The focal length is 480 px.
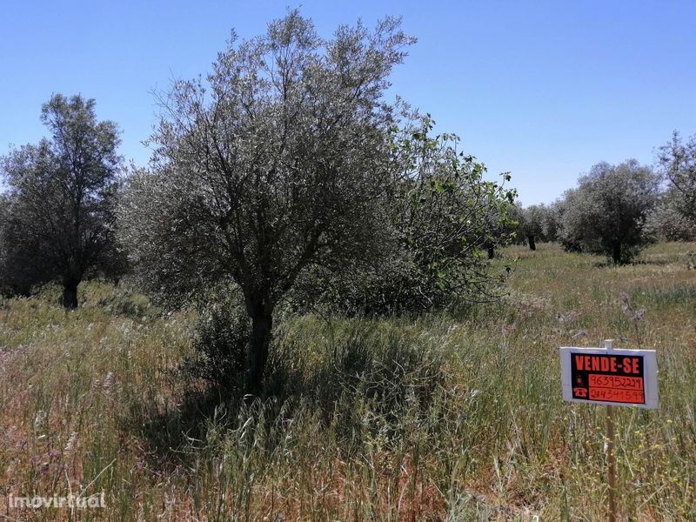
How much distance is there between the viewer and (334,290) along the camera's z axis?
716 cm

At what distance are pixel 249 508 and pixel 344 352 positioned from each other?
3.44m

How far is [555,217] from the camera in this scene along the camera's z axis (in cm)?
5425

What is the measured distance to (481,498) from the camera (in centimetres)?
321

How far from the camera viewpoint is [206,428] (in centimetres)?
503

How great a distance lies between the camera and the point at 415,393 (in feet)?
16.9

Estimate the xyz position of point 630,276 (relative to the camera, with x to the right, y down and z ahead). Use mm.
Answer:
(12866, 694, 21844)

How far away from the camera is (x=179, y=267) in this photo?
19.3 feet

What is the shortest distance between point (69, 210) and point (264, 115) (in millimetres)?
15963

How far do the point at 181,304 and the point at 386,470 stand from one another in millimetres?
3638

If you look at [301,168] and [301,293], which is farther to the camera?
[301,293]

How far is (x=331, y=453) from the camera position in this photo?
3.98m

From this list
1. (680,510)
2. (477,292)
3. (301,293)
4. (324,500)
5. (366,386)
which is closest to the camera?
(680,510)

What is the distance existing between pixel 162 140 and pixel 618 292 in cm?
1298

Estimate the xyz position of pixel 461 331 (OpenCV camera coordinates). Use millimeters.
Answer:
(1912, 1194, 8070)

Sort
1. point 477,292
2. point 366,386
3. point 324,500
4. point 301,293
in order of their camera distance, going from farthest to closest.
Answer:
point 477,292
point 301,293
point 366,386
point 324,500

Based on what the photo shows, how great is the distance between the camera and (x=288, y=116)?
581 cm

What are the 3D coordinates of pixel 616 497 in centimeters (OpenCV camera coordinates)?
(179, 158, 320)

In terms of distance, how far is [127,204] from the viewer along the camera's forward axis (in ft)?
21.1

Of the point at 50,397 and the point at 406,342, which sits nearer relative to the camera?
the point at 50,397

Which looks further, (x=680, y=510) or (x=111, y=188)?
(x=111, y=188)

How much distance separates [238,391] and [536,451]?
3.55 meters

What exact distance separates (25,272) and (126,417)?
54.7 ft
